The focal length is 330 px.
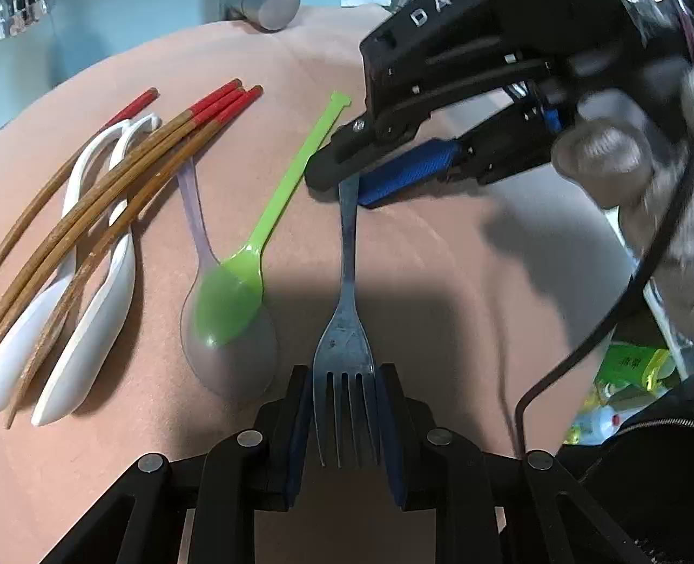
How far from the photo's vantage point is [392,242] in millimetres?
161

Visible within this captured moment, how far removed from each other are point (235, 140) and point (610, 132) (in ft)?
0.567

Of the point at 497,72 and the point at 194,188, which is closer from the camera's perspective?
the point at 497,72

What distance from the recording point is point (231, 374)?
0.119 m

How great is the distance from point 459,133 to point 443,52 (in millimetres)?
145

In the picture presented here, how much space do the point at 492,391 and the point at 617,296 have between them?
0.567 feet

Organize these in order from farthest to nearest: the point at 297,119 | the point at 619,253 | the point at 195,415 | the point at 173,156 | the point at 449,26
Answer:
the point at 619,253 → the point at 297,119 → the point at 173,156 → the point at 195,415 → the point at 449,26

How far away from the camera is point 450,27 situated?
0.072 metres

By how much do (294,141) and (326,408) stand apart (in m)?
0.138

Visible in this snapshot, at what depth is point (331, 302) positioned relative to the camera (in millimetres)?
141

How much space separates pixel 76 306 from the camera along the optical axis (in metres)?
0.108

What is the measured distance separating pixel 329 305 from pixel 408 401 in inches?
2.33

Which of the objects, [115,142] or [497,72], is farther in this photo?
[115,142]

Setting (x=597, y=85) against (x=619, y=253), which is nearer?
(x=597, y=85)

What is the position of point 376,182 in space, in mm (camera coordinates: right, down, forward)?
(15, -50, 161)

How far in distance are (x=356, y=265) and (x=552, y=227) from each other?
0.161m

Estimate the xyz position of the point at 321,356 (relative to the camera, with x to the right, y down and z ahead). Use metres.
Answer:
(-0.010, 0.029, 0.127)

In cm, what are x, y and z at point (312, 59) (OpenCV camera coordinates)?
(-2.6, -17.1, 21.3)

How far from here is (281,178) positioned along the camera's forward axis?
0.160m

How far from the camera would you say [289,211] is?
153mm

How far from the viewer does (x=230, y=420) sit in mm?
112

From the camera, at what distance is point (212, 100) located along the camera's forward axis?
158 millimetres

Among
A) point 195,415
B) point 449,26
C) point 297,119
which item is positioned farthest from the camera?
point 297,119
